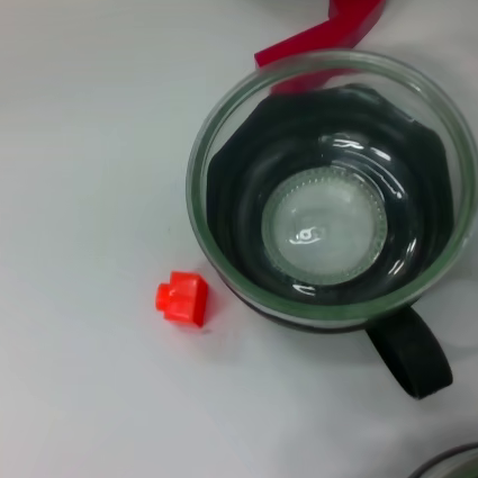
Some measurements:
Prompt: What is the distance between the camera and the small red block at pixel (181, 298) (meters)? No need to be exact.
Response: 0.22

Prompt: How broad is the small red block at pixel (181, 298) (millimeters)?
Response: 16

